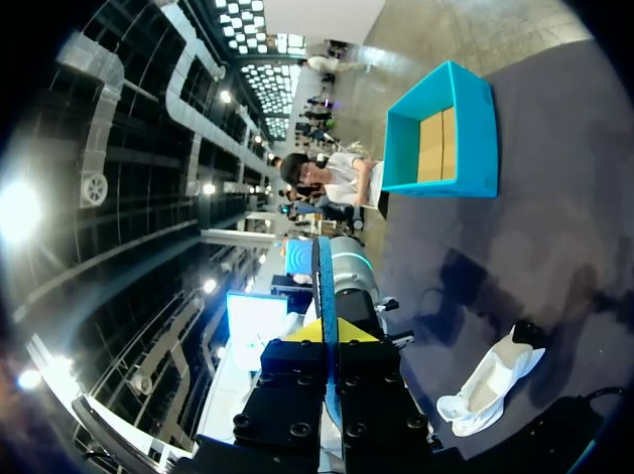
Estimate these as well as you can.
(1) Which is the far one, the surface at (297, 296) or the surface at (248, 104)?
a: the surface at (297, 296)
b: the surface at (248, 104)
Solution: b
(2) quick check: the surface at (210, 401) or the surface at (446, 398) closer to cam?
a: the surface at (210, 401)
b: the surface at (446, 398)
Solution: b
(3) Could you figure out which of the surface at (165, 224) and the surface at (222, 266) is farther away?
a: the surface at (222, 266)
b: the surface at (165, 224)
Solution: a
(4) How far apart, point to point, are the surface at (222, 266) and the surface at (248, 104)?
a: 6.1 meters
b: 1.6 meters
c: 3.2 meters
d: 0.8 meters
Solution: a
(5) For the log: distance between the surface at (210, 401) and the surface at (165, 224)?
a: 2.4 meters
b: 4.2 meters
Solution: b
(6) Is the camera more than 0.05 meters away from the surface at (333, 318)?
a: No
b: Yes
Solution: b
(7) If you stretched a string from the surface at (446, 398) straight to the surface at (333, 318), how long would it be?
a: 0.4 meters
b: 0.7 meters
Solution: a
